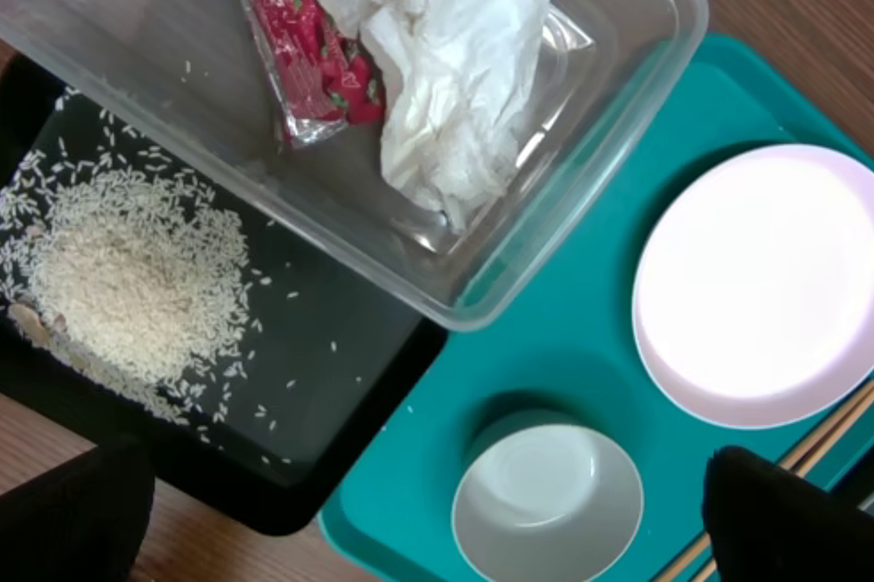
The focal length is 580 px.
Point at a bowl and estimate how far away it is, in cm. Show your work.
Position in the image: (549, 492)
Opposite edges: (454, 496), (643, 496)
Size in the image = 643 - 454 = 189 px
Real size ≈ 12.0 cm
Distance = focal length * real size / size in the image = 580 * 12.0 / 189 = 36.8 cm
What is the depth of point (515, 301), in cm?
37.7
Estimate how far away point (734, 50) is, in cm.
34.1
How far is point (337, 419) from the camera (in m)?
0.388
